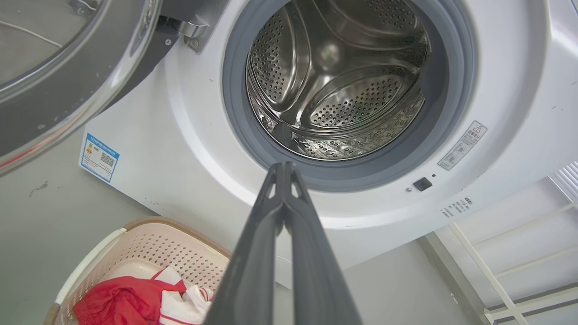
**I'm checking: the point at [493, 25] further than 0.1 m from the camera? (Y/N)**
Y

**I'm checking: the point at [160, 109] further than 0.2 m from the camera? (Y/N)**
Y

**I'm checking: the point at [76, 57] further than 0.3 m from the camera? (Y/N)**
N

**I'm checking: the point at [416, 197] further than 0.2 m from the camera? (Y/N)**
Y

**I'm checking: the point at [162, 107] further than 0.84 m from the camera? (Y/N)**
N

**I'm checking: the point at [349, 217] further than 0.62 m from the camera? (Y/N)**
N

